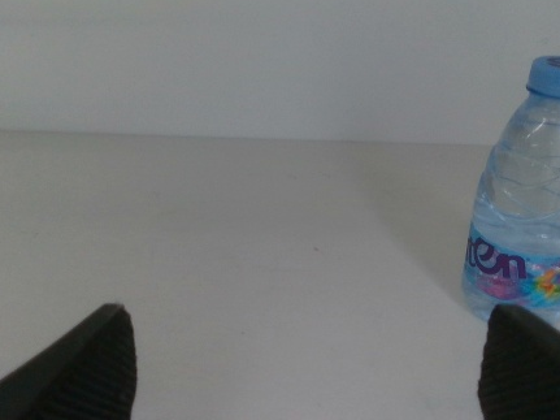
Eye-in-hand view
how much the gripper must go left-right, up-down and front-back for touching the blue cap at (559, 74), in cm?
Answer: Go 13.6 cm to the right, 1.9 cm up and 20.4 cm forward.
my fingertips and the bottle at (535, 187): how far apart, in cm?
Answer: Around 24.8 cm to the bottle at (535, 187).
